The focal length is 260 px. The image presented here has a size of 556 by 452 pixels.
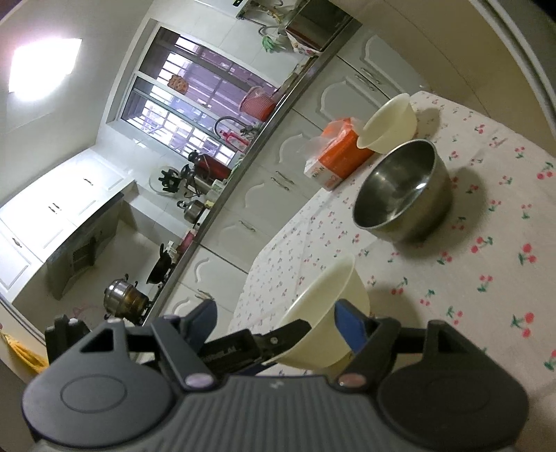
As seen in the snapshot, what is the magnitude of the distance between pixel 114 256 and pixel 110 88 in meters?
1.396

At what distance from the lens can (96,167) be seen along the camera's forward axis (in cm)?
168.5

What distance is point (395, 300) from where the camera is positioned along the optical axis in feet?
0.600

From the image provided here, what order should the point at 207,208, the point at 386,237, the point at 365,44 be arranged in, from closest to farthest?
the point at 386,237, the point at 365,44, the point at 207,208

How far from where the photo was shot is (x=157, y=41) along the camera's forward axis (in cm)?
141.5

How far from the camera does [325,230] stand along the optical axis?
1.260 ft

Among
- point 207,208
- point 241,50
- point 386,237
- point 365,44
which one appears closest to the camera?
point 386,237

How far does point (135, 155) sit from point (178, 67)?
80.5cm

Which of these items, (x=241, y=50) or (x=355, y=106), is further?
(x=241, y=50)

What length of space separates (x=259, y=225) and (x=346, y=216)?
1.277 m

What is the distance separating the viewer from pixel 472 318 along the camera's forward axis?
11.4 cm

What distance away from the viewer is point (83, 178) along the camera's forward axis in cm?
154.4

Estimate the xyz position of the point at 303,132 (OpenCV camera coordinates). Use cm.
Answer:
(13.1, -56.5, 123.6)

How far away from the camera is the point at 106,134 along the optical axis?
176.0cm

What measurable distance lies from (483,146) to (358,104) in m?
1.130

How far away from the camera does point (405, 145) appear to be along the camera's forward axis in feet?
0.682

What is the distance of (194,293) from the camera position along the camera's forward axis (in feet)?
4.929

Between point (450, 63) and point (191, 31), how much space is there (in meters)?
1.692

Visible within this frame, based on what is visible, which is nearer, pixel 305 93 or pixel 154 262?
pixel 305 93

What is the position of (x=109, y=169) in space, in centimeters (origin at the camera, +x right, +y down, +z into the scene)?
(-139.3, -61.4, 177.5)

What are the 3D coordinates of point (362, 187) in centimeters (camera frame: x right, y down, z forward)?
(8.2, -5.4, 23.9)

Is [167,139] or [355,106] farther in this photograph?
[167,139]

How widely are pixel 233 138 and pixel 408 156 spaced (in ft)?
5.815
